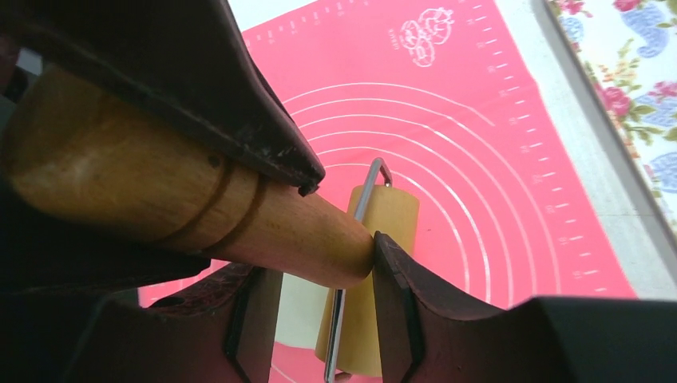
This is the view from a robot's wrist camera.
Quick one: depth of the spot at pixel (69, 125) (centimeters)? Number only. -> 4.8
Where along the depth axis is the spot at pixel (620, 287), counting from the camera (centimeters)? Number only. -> 18.5
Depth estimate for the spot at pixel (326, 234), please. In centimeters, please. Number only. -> 10.0
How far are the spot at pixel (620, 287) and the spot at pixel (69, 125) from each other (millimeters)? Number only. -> 243
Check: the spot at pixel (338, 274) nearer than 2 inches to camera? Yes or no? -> No
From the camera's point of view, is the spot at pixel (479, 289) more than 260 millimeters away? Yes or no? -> No
